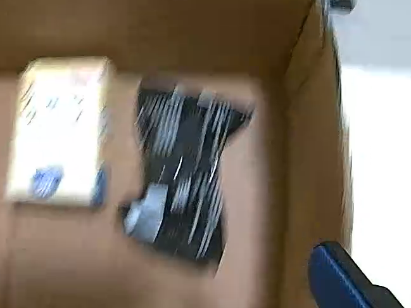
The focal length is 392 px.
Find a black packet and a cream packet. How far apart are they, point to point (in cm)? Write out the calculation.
Black packet: at (186, 170), depth ≈ 21.1 cm
Cream packet: at (63, 132), depth ≈ 21.3 cm
Offset in the image plane ≈ 7.1 cm
Depth offset = 21.3 − 21.1 = 0.2 cm
Distance = √(offset in the image plane² + depth offset²) = √(7.1² + 0.2²) = 7.1 cm
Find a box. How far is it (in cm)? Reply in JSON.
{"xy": [313, 158], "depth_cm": 17.8}
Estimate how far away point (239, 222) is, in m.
0.223
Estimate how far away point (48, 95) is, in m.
0.220
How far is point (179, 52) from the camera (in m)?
0.226
